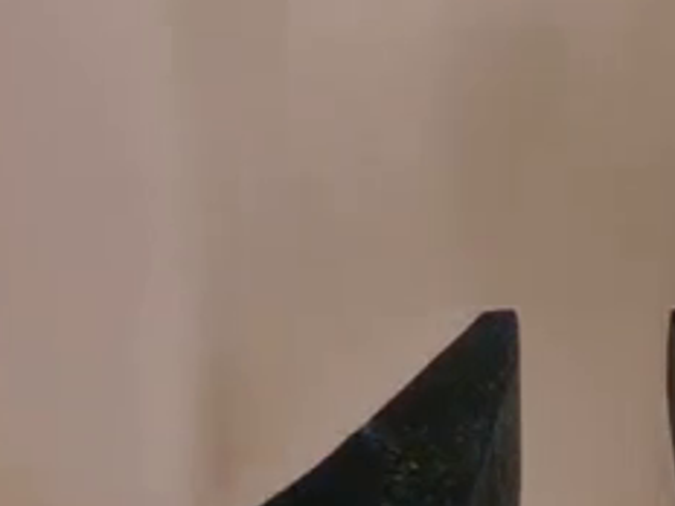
Question: Tell me the distance between the camera and pixel 222,353. [m] Leave out the unit.
Answer: 0.182

Question: Distance between pixel 205,298 and pixel 542,324 please
[m] Leave out the unit.
Answer: 0.062

Question: what's the real distance pixel 653,149 to pixel 48,158
[m] Leave out the unit.
Answer: 0.108

Question: Tell me the distance from the viewpoint to pixel 542,324. [m] Leave out the unit.
Answer: 0.172

Question: distance camera pixel 48,158
[m] Leave out the unit.
Answer: 0.179

Question: Checking: how far is pixel 117,277 from my camera right now, in m? Leave out the unit.
Answer: 0.182

